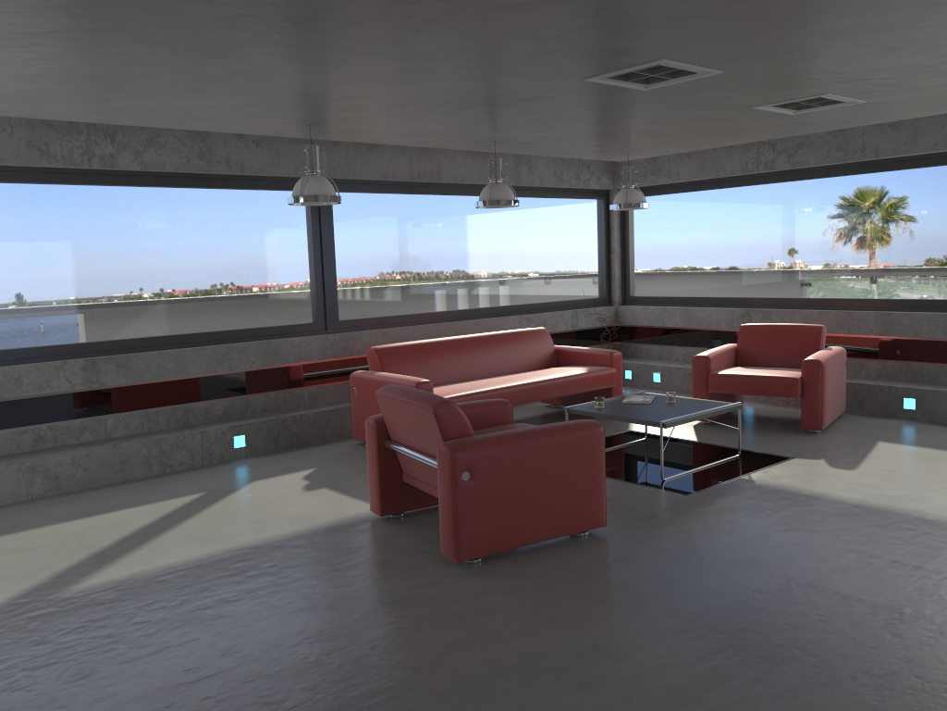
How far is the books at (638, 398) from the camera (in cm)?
679.9
